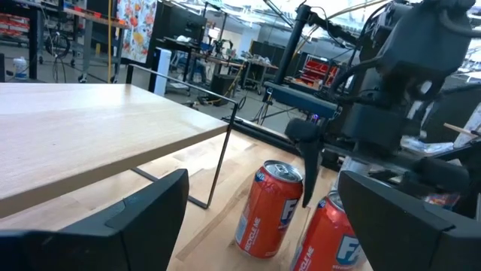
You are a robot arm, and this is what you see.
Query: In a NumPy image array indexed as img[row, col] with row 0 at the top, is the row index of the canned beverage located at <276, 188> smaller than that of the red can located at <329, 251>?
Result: yes
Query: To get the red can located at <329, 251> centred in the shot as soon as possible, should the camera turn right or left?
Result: right
